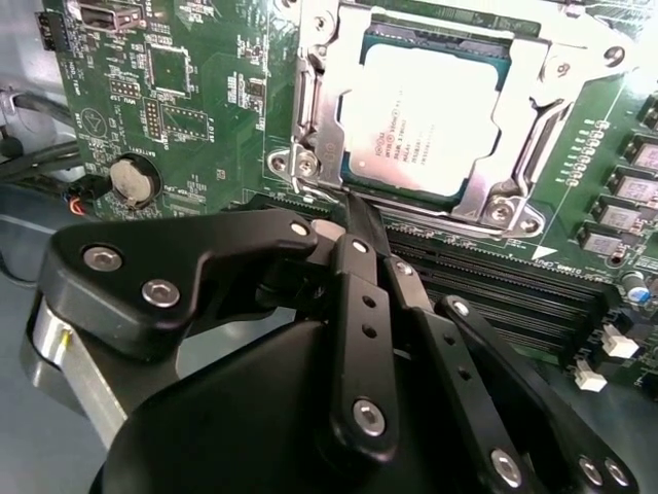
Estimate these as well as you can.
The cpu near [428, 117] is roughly 4.7 centimetres across.
